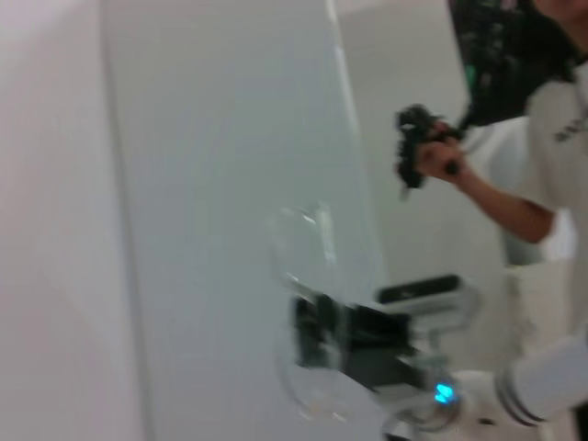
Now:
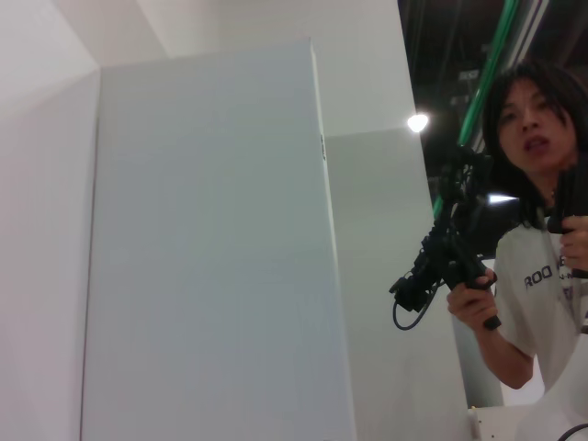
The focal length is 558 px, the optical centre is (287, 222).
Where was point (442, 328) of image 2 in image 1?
hidden
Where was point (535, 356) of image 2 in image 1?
[564, 211]
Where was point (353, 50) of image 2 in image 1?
out of view
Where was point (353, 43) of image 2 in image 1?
out of view
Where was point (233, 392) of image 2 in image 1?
[271, 284]
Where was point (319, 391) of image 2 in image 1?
[351, 274]
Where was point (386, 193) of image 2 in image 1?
[407, 61]
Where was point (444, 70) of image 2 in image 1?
out of view
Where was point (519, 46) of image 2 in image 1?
out of view
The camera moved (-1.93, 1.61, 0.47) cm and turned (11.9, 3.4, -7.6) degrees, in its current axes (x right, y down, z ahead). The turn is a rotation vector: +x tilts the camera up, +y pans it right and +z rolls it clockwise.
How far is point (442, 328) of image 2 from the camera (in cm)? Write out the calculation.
Match in image 1: hidden, so can't triangulate
Depth ~ 176.4 cm
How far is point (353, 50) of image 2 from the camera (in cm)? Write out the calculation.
Match in image 1: out of view, so can't triangulate
Depth ~ 231.5 cm
